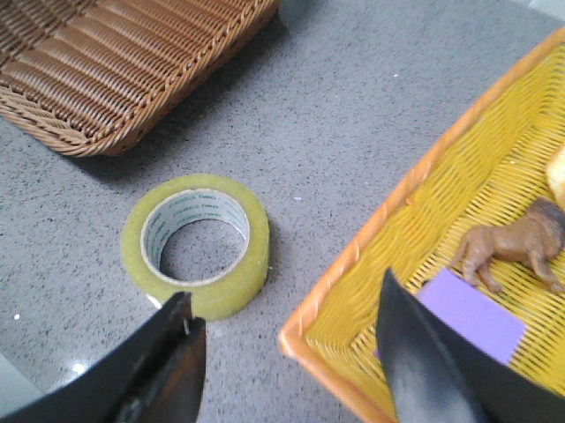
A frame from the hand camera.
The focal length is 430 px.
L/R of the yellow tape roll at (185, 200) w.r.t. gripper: left
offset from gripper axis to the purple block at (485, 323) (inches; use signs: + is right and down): 4.8, 3.7
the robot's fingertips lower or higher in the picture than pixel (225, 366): higher
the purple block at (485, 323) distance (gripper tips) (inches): 7.9
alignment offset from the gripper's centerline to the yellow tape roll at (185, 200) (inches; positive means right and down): -3.2, 2.1
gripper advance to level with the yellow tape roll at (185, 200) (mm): 234
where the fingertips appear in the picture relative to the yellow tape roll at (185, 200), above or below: below
